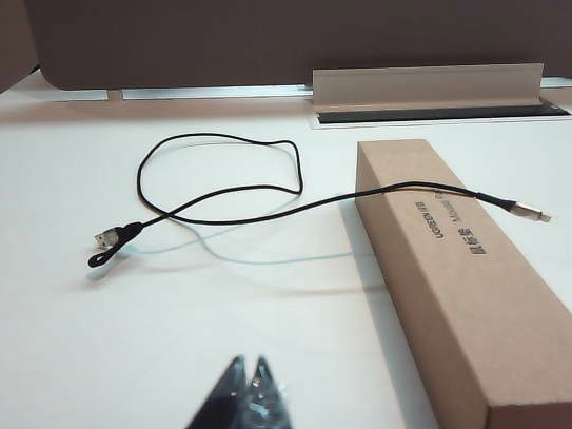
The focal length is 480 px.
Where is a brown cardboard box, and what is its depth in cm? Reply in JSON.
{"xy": [468, 283], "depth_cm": 26.7}
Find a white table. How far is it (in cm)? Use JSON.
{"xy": [56, 323], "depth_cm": 33.5}
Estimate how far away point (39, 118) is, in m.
0.701
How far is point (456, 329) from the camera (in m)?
0.236
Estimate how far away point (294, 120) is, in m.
0.695
